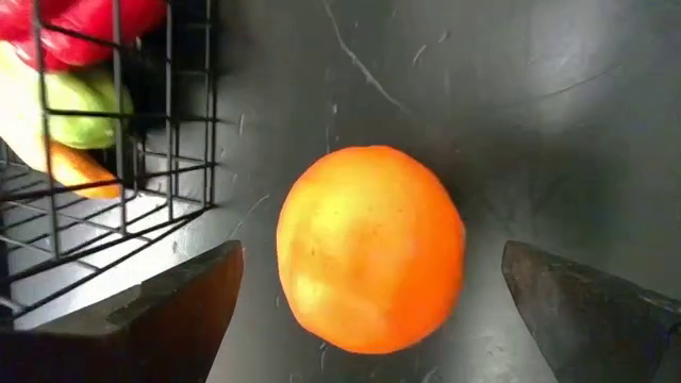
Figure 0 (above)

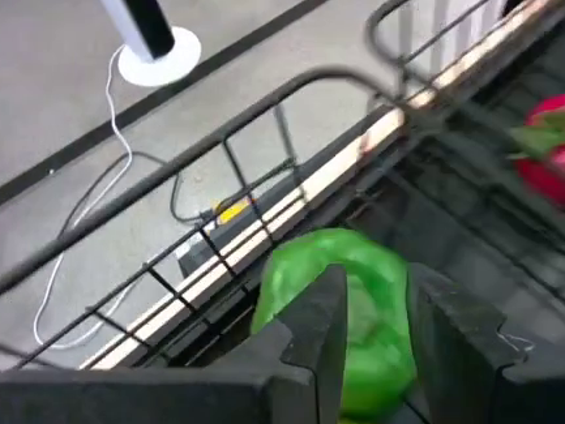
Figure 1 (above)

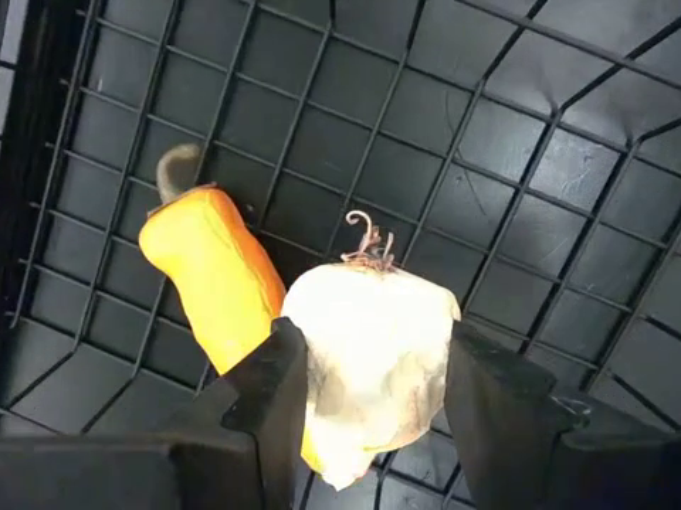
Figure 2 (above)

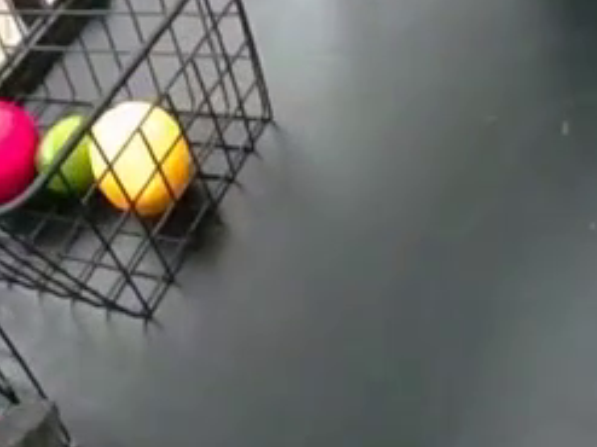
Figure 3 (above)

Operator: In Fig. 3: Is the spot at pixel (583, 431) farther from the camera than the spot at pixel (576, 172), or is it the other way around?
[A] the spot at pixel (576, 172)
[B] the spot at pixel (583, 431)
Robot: [A] the spot at pixel (576, 172)
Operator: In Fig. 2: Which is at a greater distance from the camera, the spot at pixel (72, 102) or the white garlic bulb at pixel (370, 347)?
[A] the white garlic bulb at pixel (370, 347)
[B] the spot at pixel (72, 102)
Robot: [B] the spot at pixel (72, 102)
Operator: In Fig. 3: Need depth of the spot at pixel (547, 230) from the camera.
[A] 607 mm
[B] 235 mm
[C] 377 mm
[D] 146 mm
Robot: [C] 377 mm
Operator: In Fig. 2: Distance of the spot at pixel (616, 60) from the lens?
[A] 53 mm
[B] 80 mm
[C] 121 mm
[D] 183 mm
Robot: [C] 121 mm
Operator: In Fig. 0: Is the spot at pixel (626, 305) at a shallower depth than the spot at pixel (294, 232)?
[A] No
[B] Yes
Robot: [B] Yes
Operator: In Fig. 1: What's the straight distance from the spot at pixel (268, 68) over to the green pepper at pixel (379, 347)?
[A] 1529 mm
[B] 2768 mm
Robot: [A] 1529 mm
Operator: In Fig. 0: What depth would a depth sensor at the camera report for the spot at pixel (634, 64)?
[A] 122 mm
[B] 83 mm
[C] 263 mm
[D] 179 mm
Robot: [A] 122 mm
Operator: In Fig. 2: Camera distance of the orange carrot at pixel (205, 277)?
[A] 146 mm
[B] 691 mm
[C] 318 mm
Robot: [A] 146 mm
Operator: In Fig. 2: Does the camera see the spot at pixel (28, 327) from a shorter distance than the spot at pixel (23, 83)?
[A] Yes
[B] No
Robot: [B] No
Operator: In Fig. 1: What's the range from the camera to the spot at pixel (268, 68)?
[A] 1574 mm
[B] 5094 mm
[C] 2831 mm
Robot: [A] 1574 mm
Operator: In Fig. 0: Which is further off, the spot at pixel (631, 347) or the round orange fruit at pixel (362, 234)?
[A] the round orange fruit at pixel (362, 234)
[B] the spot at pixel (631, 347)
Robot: [A] the round orange fruit at pixel (362, 234)
